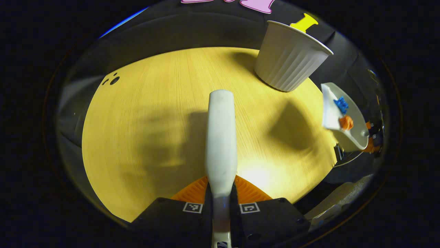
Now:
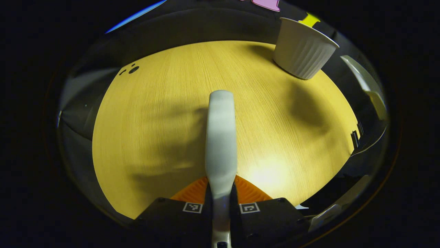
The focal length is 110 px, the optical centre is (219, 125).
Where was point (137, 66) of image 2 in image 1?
[118, 77]
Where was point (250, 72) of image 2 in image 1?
[224, 85]
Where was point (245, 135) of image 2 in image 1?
hidden
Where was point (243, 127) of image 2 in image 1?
hidden
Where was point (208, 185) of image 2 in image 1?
on the gripper
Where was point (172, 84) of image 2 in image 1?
[146, 100]
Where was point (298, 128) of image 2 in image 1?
[269, 148]
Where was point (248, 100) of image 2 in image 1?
hidden
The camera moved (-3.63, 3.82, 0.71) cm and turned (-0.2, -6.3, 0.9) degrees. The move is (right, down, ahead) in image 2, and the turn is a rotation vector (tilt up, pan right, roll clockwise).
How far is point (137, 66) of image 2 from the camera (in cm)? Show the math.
In image 1: (118, 77)
Lens distortion: too large to triangulate
Depth ≈ 23.3 cm
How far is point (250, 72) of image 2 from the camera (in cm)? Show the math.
In image 1: (224, 85)
Lens distortion: too large to triangulate
Depth ≈ 22.0 cm
